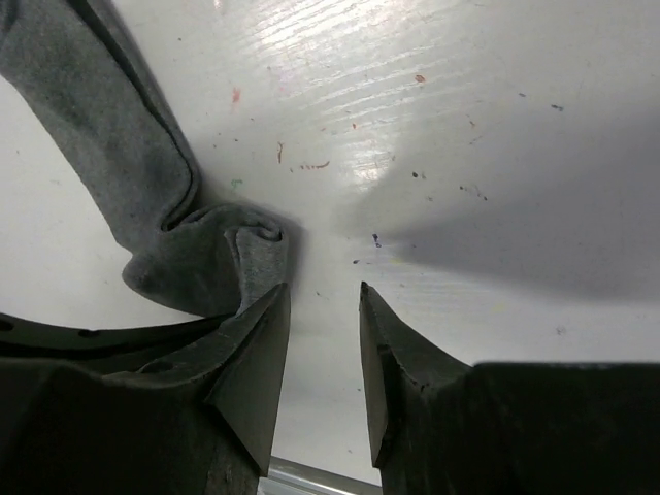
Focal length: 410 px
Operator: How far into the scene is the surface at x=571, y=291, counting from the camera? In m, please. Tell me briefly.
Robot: Around 0.136 m.
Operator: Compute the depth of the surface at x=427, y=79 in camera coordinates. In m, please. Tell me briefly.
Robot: Roughly 0.123 m.
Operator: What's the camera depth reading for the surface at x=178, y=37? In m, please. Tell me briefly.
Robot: Maybe 0.154 m.
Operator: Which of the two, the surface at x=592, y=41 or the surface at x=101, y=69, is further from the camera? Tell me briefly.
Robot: The surface at x=101, y=69, by depth.
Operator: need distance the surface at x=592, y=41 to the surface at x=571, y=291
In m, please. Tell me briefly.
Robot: Estimated: 0.077 m.
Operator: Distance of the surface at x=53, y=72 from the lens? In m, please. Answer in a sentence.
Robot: Its depth is about 0.175 m.
